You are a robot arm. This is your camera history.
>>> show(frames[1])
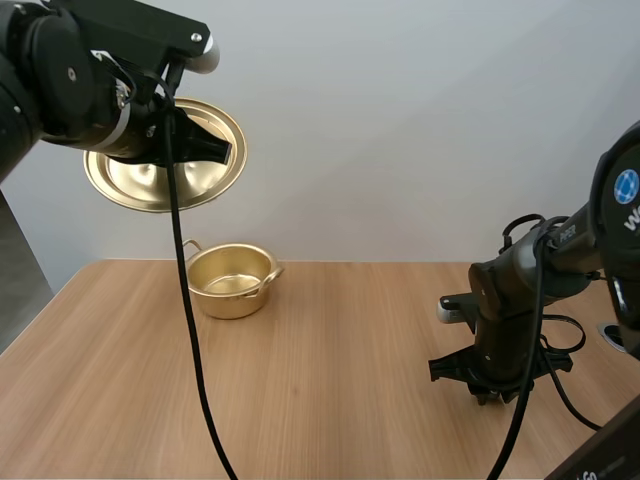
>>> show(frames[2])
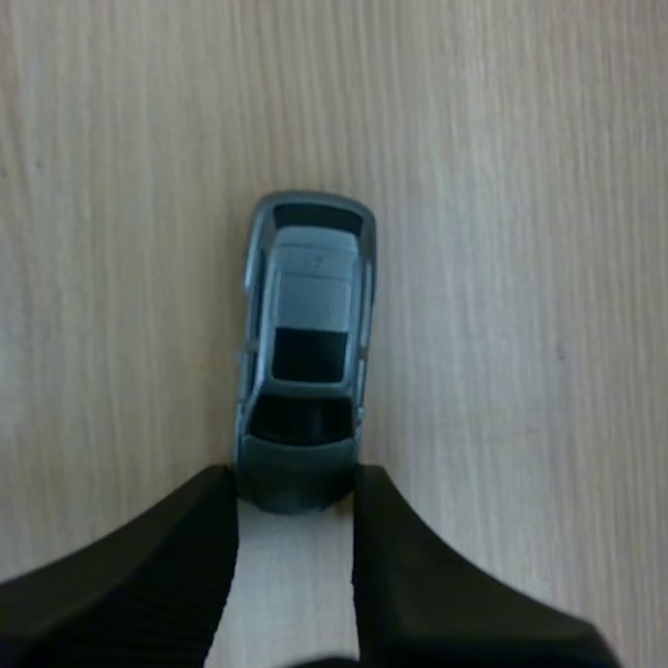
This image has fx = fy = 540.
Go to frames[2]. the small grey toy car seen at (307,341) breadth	2.4 centimeters.
